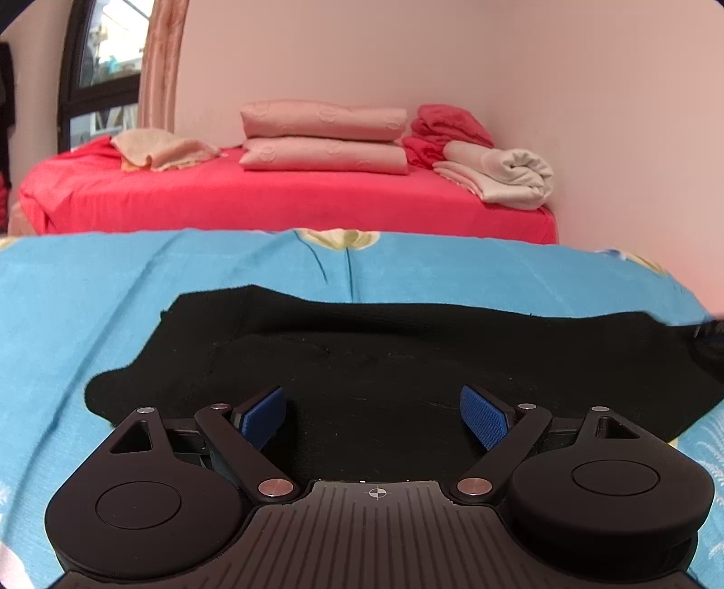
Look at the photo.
depth of point (234, 196): 695 millimetres
measured depth of point (573, 432): 84 millimetres
range to point (203, 144): 910 millimetres
point (573, 432) → point (132, 258) length: 401 millimetres
depth excess of point (540, 257) over point (132, 258): 118 millimetres
distance from camera to point (360, 573): 39 millimetres
